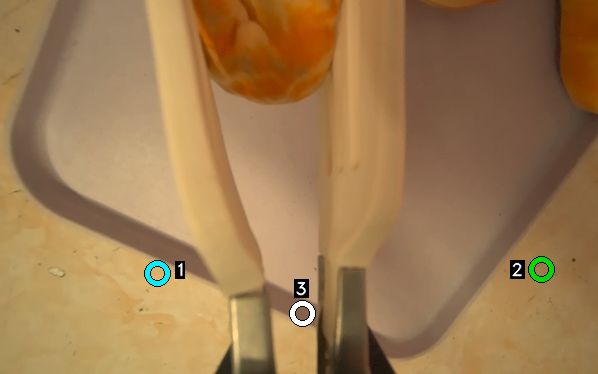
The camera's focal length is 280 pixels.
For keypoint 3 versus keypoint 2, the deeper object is keypoint 2.
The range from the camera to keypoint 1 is 16.7 cm.
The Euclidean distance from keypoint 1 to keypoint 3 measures 9.1 cm.
